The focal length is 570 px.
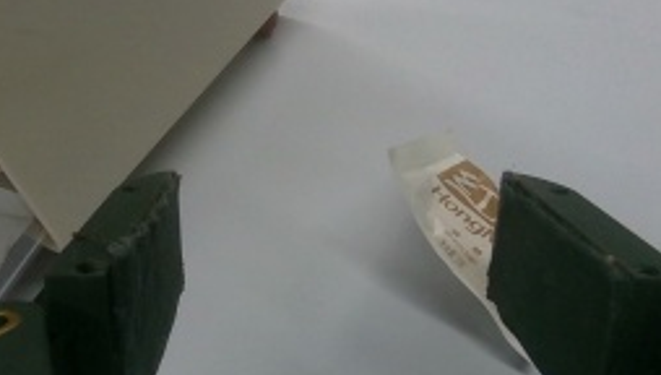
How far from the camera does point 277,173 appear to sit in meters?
0.20

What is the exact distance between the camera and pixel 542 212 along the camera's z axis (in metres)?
0.09

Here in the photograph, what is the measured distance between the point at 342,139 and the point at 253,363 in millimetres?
89

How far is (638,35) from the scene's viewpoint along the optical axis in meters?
0.24

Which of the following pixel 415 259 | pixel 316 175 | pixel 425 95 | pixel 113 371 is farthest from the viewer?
pixel 425 95

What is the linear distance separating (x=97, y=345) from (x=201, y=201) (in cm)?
13.0

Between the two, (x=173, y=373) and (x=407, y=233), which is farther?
(x=407, y=233)

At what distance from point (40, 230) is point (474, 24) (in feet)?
0.64

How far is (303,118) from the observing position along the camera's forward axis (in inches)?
8.62

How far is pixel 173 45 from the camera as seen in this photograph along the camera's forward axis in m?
0.18

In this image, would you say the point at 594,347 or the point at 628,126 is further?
the point at 628,126

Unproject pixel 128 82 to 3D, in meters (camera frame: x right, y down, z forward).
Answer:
(-0.060, -0.032, 0.164)

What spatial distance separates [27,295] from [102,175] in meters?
0.05

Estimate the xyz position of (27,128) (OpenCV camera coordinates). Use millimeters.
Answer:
(-75, -15, 134)

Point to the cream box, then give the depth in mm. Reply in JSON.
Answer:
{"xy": [58, 3], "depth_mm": 132}

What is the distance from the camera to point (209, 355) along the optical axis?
162 millimetres

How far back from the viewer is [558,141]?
208 millimetres

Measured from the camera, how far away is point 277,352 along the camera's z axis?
0.533 feet
